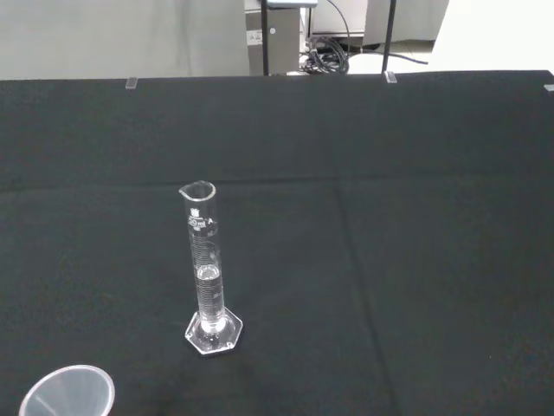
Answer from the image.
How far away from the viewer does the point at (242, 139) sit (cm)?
87.0 cm
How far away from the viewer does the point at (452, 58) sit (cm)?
183.1 cm
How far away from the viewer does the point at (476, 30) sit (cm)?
171.7 cm
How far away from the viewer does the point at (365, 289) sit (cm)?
62.9 cm
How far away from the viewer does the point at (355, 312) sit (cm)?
60.3 cm
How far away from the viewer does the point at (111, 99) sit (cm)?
96.1 cm
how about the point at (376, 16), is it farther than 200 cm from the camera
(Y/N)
Y
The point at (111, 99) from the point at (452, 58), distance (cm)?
129.0 cm
